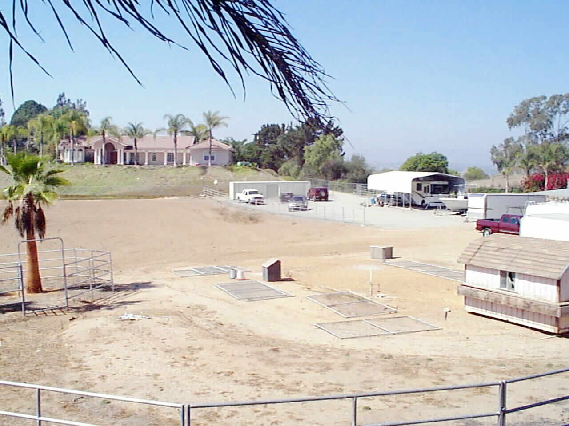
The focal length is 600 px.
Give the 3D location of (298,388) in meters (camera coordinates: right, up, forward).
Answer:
(0.26, -3.21, 11.04)

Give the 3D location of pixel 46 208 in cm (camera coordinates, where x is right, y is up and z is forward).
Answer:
(-1704, 33, 4312)

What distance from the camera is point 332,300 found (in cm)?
1983

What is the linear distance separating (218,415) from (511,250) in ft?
37.4

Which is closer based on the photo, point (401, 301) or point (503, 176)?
point (401, 301)

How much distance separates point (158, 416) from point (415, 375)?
5.19m

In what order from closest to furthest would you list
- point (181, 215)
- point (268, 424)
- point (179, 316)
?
1. point (268, 424)
2. point (179, 316)
3. point (181, 215)

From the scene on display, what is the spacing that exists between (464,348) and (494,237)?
565 centimetres

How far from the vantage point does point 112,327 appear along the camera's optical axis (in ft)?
52.4

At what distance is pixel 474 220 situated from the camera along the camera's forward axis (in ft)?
143

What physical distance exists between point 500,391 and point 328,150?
442cm

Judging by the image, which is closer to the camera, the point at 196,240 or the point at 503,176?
the point at 196,240

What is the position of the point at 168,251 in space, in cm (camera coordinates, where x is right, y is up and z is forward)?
(-667, -221, 3475)

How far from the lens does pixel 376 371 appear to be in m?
12.2

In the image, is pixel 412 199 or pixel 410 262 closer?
pixel 410 262

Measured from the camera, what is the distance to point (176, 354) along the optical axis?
13.4m

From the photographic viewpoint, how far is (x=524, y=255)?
56.3 feet

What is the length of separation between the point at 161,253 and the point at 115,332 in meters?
18.6

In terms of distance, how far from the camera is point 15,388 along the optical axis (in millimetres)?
10750

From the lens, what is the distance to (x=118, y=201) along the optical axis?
48.6 metres

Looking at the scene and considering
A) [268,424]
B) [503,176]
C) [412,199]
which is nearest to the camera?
[268,424]

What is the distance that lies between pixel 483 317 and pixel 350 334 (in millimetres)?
4651

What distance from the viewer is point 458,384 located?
11.1 metres
